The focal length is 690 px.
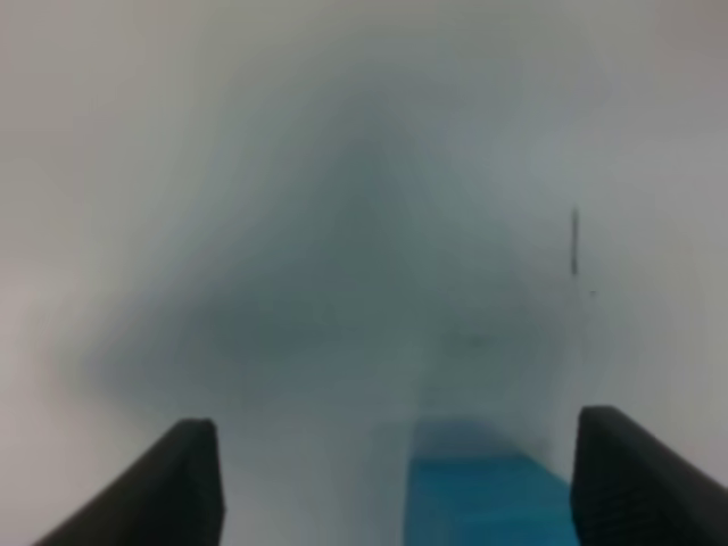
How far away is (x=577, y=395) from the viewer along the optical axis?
213 mm

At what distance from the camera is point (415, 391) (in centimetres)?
19.9

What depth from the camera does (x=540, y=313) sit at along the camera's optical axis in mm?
208

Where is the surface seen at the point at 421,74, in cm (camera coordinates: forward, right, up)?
(19.5, 1.5, 5.6)

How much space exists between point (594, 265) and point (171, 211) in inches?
4.91

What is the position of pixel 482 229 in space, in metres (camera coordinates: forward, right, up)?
(0.202, 0.034, 0.013)

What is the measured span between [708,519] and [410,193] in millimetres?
119

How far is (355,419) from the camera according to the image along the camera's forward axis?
0.195 metres

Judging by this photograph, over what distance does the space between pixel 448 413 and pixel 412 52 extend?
0.339ft

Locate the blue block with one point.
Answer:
(484, 501)

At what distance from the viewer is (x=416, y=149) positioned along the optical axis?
0.643 feet

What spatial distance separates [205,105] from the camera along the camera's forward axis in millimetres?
181

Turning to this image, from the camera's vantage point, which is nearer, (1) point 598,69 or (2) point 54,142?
(2) point 54,142

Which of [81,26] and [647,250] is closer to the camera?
[81,26]

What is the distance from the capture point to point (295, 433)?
0.191 m

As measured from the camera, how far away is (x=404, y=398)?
199 mm

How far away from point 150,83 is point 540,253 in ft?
0.389
